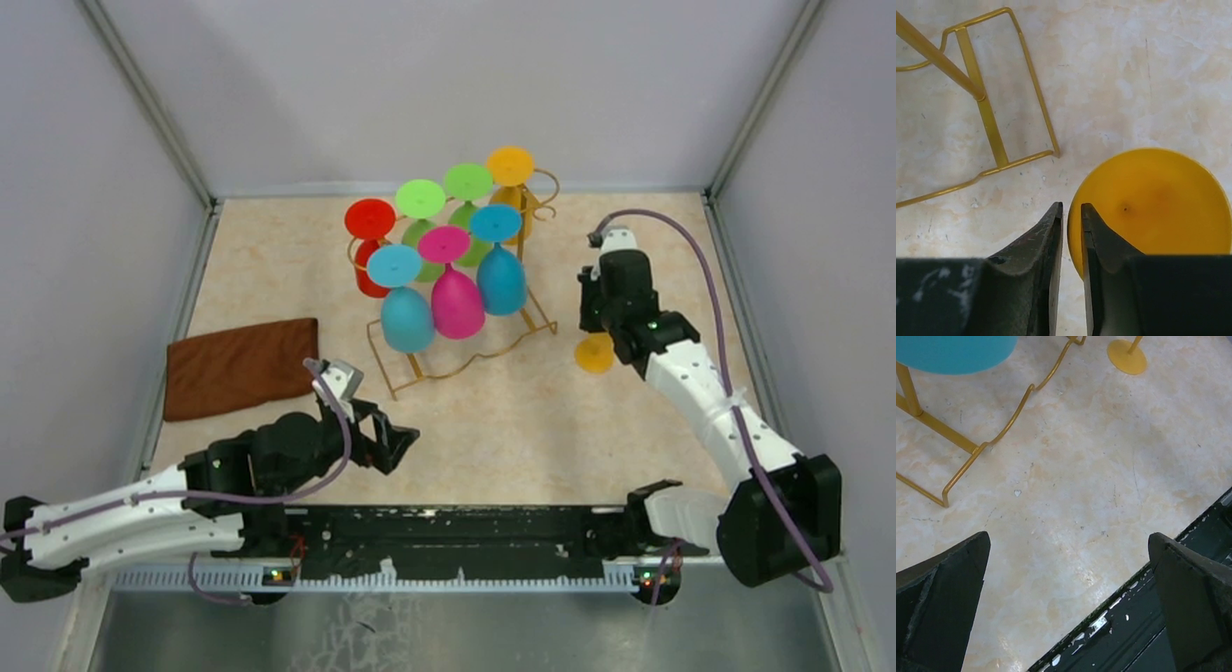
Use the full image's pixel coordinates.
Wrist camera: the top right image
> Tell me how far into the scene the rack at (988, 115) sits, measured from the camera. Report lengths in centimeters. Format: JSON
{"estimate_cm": 26.1}
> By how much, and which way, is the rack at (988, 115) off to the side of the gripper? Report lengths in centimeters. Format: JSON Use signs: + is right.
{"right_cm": -8.2}
